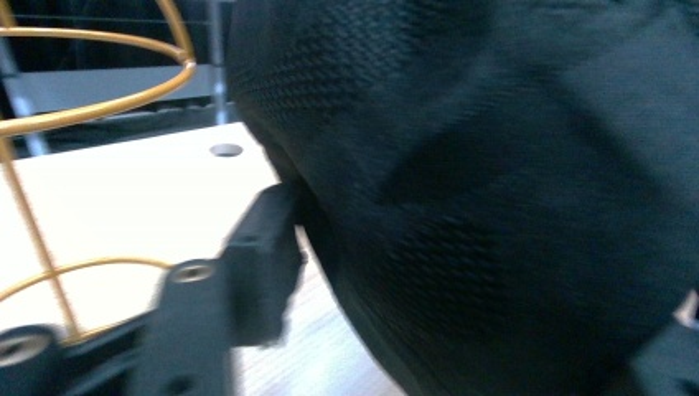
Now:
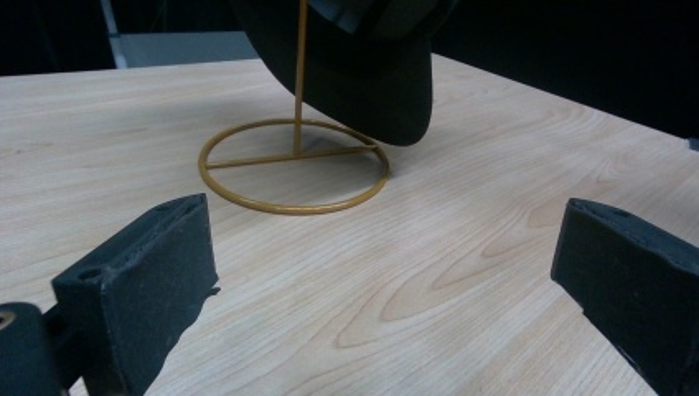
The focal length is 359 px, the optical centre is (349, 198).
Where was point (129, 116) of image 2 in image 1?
out of view
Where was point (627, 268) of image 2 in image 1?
on the gripper
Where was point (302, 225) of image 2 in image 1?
out of view
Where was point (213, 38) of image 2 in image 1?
[136, 77]
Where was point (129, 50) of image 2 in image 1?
[34, 92]
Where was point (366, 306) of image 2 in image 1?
out of view
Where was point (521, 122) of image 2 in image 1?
hidden
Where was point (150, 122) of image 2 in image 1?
out of view
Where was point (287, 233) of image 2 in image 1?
out of view
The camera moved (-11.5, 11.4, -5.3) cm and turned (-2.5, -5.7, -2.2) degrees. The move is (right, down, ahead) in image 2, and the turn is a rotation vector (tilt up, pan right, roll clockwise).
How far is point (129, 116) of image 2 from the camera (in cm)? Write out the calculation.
Same point in image 1: out of view, so can't triangulate
Depth by eye: about 35.2 cm
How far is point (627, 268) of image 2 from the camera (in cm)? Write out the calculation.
Same point in image 1: it moves with the camera, so can't triangulate
Depth by eye: about 7.0 cm
